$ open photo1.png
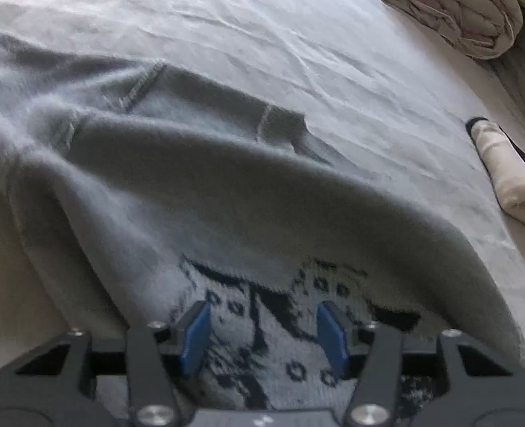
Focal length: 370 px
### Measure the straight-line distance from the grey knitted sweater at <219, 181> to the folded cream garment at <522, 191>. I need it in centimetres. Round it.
Roughly 41cm.

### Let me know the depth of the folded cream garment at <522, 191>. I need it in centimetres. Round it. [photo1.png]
Roughly 39cm.

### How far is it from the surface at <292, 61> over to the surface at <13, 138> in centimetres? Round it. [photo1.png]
Roughly 28cm.

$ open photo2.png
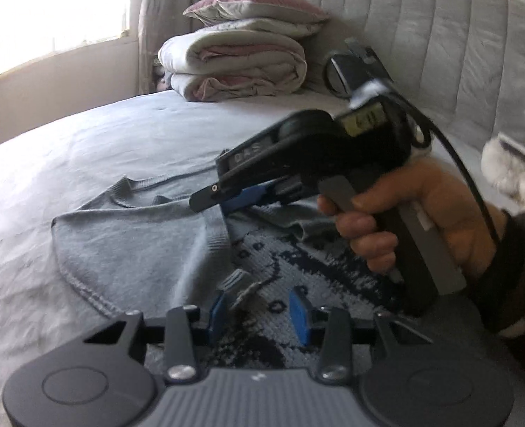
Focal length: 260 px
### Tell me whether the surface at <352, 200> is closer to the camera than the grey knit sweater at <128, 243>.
Yes.

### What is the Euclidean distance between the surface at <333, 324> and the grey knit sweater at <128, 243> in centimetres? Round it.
Roughly 19cm.

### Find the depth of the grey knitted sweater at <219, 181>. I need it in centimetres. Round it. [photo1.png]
Roughly 20cm.

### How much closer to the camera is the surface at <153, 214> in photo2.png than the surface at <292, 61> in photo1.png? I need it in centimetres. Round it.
11cm.

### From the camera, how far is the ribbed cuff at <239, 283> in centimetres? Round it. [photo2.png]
Roughly 18cm.

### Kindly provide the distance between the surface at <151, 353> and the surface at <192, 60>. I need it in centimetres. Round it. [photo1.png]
Roughly 26cm.

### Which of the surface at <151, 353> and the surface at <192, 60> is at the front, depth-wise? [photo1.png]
The surface at <151, 353>.

